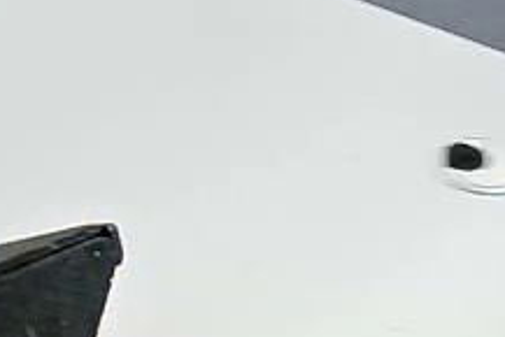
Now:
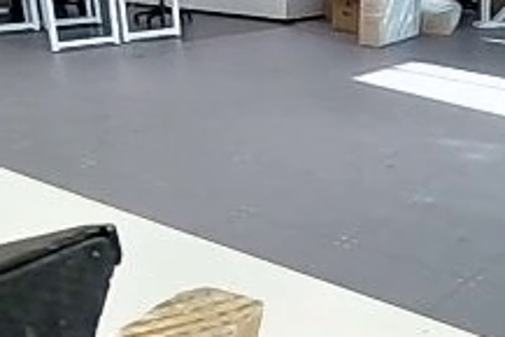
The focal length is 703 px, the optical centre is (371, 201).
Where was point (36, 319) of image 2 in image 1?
on the gripper
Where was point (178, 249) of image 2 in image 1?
out of view
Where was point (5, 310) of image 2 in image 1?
on the gripper
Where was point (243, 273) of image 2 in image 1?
[309, 3]
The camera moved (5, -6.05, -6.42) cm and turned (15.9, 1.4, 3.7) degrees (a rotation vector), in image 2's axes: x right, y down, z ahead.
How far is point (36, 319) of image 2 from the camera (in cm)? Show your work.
Match in image 1: it moves with the camera, so can't triangulate
Depth ≈ 7.9 cm
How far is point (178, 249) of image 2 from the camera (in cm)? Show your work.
Match in image 1: out of view, so can't triangulate
Depth ≈ 68.7 cm
